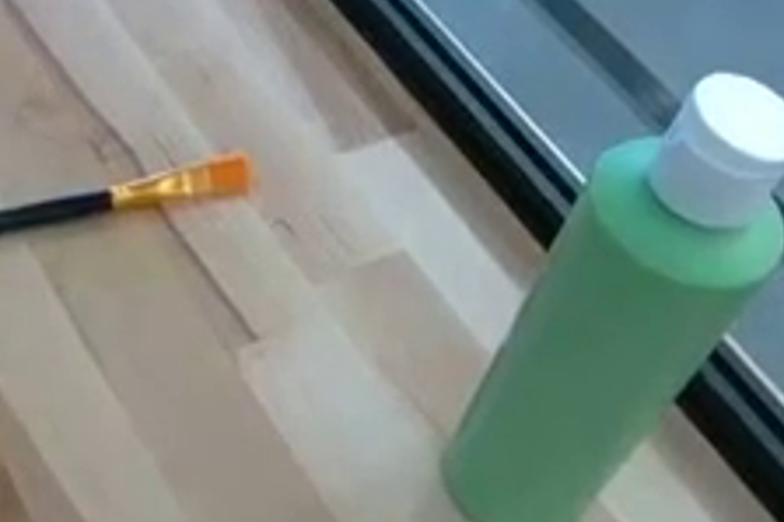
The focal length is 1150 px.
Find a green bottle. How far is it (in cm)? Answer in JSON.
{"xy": [670, 243], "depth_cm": 26.7}
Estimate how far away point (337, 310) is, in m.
0.42
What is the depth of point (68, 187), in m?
0.44
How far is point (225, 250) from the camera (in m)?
0.43
